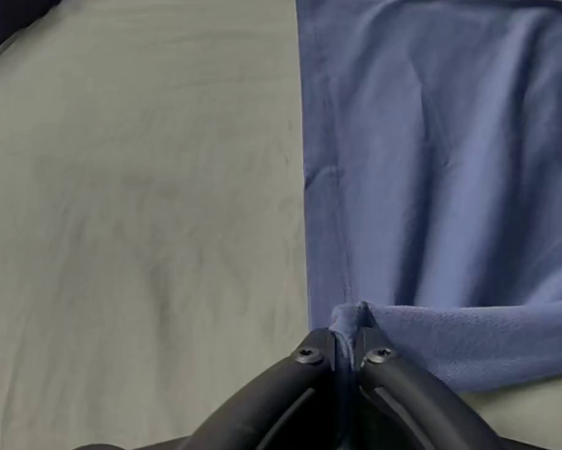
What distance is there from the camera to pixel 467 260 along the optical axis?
0.507ft

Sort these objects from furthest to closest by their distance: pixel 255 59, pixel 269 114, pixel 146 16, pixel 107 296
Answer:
pixel 146 16 > pixel 255 59 > pixel 269 114 > pixel 107 296

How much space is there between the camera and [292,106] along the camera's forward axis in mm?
236

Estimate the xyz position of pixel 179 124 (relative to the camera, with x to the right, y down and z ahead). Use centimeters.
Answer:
(-7.6, -7.1, 24.3)

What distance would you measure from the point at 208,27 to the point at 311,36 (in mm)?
120

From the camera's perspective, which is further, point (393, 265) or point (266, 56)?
point (266, 56)

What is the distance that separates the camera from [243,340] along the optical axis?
0.515 feet

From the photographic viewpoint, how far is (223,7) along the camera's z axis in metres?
0.350

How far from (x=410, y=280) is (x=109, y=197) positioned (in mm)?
189

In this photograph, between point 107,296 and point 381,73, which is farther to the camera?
point 381,73

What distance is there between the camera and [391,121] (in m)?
0.214

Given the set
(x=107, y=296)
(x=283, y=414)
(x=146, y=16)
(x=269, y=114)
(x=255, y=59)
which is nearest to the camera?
(x=283, y=414)

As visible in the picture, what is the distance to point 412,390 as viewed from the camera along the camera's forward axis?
7.2cm

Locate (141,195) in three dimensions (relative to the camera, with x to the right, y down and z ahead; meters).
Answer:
(-0.089, -0.017, 0.212)

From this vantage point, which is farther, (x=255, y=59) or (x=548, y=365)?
(x=255, y=59)

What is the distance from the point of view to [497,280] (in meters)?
0.147

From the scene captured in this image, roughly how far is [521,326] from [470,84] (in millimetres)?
192

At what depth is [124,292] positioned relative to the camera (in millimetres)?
178

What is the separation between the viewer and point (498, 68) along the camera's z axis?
22.7cm

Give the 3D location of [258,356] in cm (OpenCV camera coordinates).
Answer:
(-1.2, 5.9, 15.2)

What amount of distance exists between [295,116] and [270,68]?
0.223ft

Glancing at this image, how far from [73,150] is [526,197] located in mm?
324

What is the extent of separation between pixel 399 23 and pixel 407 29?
13 mm
